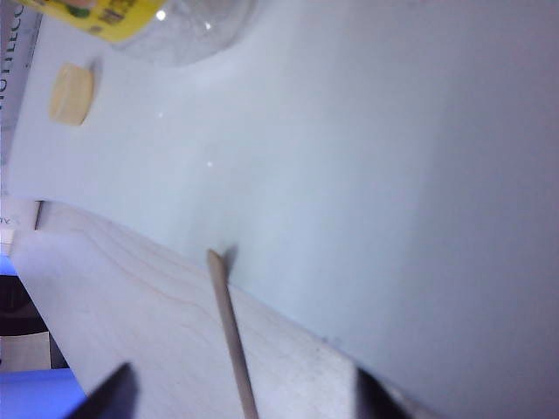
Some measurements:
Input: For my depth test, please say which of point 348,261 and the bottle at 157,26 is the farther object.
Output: The bottle at 157,26.
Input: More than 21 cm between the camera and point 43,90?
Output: Yes.
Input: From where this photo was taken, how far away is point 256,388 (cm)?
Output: Approximately 17.1 cm.
